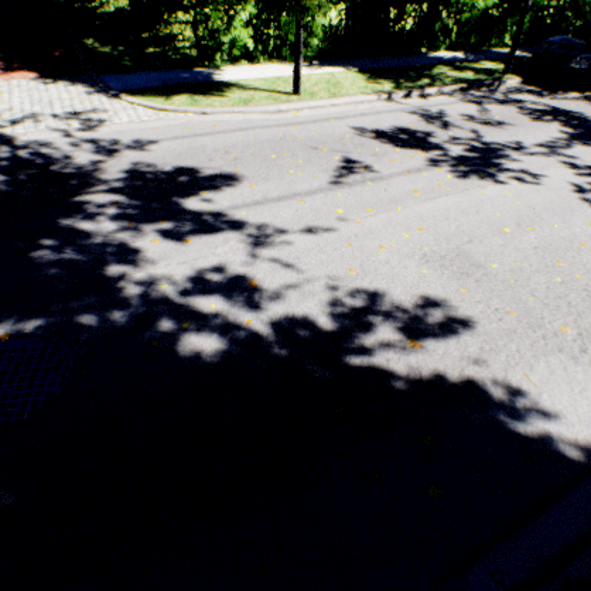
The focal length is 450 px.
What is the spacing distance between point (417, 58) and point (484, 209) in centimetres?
916

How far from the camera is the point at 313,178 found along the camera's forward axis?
24.0 feet

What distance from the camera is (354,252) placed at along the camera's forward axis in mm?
5845

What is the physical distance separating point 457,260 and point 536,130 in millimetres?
5897

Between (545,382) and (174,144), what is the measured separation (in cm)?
685

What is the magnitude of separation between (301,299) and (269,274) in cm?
56

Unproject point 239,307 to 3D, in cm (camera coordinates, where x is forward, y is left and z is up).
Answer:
(501, 60, -11)

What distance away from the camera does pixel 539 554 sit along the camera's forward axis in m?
3.29

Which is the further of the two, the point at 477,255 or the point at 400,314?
the point at 477,255

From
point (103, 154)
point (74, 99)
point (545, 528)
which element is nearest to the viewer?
point (545, 528)

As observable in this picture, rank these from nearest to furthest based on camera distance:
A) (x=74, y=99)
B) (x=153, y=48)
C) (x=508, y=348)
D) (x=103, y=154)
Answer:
(x=508, y=348) < (x=103, y=154) < (x=74, y=99) < (x=153, y=48)

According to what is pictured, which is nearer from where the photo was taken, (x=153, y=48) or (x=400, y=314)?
(x=400, y=314)

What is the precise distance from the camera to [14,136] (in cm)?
792

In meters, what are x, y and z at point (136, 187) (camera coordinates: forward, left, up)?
(6.83, 2.38, 1.66)

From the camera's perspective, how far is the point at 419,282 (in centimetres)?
545

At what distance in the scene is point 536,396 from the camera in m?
4.27

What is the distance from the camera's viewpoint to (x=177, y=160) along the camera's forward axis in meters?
7.56

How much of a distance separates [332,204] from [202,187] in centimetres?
202

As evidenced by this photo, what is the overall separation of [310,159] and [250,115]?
2.32m

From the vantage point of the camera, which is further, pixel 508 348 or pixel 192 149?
pixel 192 149

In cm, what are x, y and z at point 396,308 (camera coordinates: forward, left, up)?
(509, -115, -13)

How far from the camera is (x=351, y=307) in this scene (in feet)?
16.7

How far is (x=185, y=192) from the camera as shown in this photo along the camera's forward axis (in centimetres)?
678
